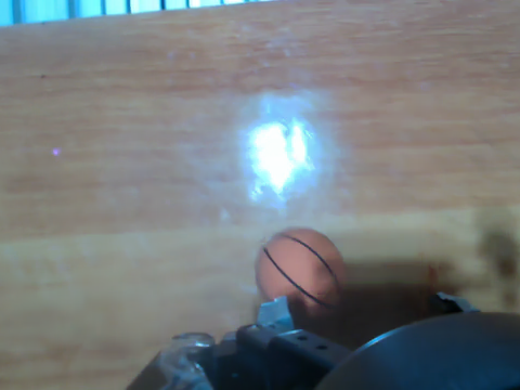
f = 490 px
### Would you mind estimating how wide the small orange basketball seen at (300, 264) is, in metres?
0.066 m.

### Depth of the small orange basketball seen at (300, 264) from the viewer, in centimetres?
36.4 cm.

